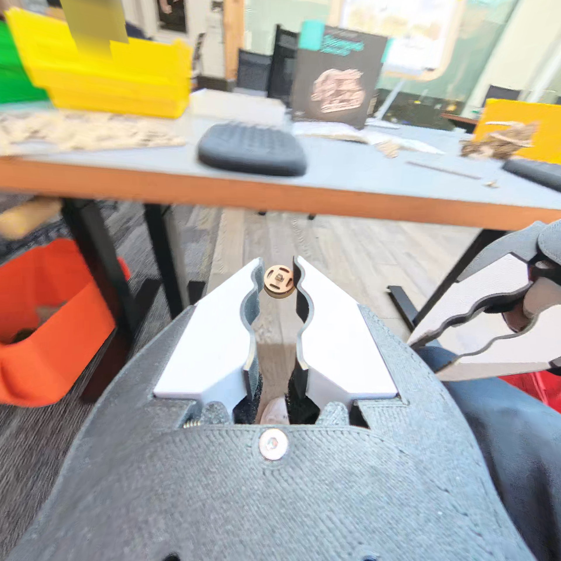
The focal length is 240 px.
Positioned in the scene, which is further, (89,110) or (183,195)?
(89,110)

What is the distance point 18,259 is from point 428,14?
141.1cm

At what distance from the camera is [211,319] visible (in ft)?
0.29

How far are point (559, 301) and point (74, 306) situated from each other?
3.109 feet

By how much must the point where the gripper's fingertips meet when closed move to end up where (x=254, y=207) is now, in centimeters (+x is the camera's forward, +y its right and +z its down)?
(9.7, -2.7, -6.3)

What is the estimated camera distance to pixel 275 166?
0.781 ft

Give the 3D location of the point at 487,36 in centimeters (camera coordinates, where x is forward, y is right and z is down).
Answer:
(350.8, 309.0, -364.3)

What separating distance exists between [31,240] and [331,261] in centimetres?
160.3

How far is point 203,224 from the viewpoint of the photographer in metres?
1.63

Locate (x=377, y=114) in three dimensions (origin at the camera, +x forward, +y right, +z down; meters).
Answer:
(0.797, 0.330, -0.561)

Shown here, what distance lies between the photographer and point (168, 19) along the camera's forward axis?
339.7cm

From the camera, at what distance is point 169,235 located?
25.24 inches

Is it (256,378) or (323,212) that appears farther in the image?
(323,212)

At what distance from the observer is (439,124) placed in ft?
9.34

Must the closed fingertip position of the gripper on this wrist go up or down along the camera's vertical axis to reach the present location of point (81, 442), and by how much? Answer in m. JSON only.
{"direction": "down", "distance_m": 0.052}

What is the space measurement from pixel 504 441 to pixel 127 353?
38.37 inches

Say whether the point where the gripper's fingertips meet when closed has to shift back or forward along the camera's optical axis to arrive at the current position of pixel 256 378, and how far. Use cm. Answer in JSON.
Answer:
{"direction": "back", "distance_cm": 7.3}

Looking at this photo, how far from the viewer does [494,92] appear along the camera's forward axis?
8.133 ft

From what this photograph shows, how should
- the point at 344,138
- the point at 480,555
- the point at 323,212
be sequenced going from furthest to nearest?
the point at 344,138
the point at 323,212
the point at 480,555

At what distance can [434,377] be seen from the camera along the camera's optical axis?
68 mm

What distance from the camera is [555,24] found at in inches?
135.32

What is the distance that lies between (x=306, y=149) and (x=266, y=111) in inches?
7.82

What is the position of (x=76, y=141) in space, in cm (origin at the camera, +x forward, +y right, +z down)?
(24.9, -21.6, -14.7)

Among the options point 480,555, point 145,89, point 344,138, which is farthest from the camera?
point 344,138

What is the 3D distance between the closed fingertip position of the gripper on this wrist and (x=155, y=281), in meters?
1.14

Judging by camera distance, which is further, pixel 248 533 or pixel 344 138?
pixel 344 138

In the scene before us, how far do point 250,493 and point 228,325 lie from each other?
5.0 cm
